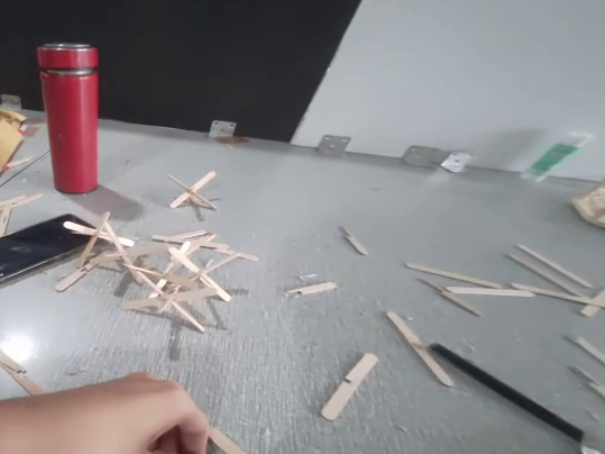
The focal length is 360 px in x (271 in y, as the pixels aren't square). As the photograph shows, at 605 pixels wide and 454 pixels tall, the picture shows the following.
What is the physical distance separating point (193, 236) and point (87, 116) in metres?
0.234

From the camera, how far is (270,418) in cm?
26.9

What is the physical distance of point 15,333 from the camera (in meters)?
0.235

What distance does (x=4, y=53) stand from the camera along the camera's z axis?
61.0 cm

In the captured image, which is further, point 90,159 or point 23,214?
point 90,159

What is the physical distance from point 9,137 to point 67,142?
0.742 feet

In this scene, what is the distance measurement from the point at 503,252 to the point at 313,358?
373 mm

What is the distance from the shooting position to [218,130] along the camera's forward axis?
793 millimetres

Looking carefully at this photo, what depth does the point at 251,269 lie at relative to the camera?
1.388 feet

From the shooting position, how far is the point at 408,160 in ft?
2.948

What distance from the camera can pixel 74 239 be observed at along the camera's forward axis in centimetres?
35.7

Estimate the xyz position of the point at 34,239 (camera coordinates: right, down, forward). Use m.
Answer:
(-0.283, 0.012, 0.337)

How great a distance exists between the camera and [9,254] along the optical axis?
0.303 m

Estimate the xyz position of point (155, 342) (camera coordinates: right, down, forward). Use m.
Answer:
(-0.113, 0.130, 0.287)

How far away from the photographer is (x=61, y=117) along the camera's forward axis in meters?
0.377

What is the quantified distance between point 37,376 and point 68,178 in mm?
351

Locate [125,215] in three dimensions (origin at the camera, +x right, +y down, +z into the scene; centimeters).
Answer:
(-21.5, -2.6, 44.5)

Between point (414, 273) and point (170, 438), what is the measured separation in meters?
0.373

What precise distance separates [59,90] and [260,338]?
0.406 metres
